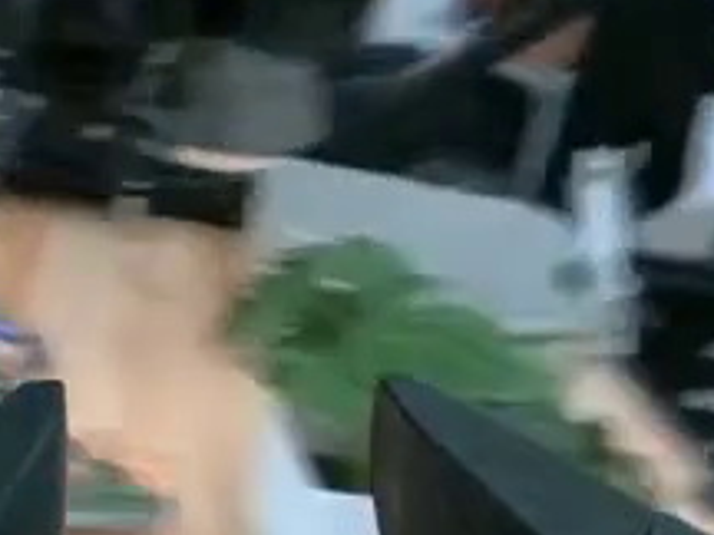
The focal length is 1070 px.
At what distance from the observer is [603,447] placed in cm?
39.3

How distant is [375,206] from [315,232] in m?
0.041

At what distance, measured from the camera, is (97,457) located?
45.7cm

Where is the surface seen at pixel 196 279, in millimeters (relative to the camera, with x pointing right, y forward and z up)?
(-103, 680, -7)

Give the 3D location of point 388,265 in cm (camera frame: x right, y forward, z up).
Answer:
(0.9, 38.7, 0.1)

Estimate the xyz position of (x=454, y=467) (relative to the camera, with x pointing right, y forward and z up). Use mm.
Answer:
(7, 88, -16)

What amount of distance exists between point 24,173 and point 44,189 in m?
0.019

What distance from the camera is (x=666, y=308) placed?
879 millimetres

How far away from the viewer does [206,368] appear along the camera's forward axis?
0.572m

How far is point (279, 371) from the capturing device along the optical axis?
1.194 feet

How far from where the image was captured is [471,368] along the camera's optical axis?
0.354m

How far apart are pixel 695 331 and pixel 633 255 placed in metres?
0.074

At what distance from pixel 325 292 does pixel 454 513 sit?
28.5 centimetres

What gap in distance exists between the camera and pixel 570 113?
32.14 inches

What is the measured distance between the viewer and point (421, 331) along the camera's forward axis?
356 mm

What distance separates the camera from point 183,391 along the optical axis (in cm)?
54.1
